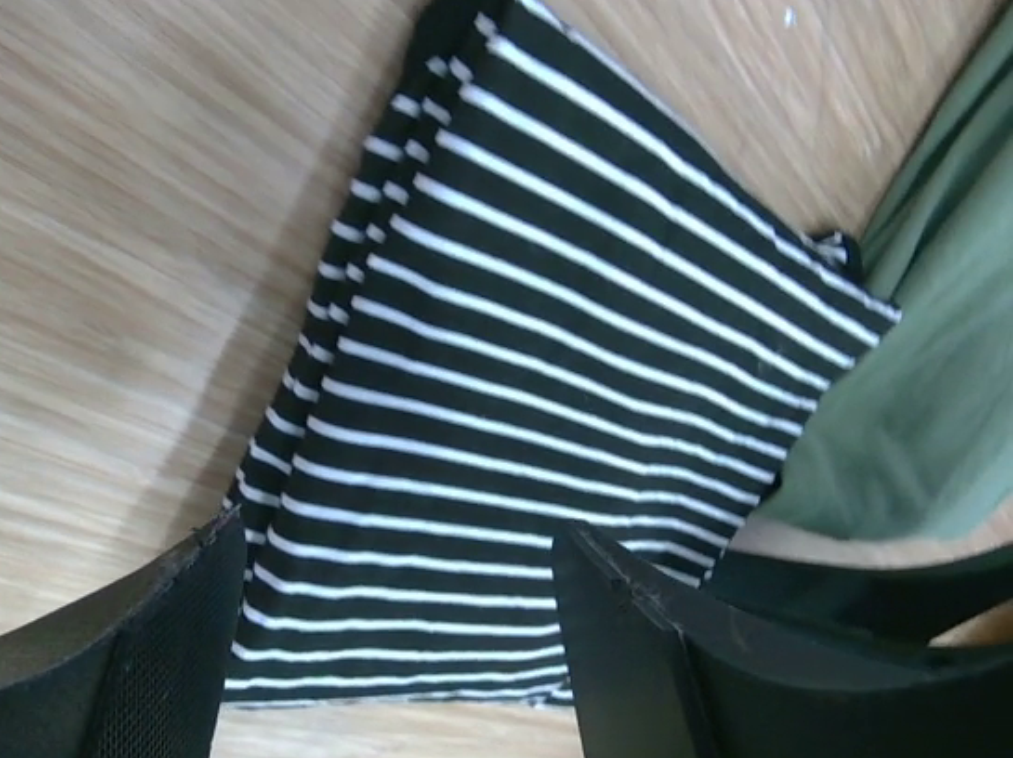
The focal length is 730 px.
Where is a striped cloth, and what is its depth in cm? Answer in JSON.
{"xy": [564, 329], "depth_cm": 18.2}
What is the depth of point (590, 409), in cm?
20.0
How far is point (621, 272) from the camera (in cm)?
17.9
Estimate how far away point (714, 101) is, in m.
0.200
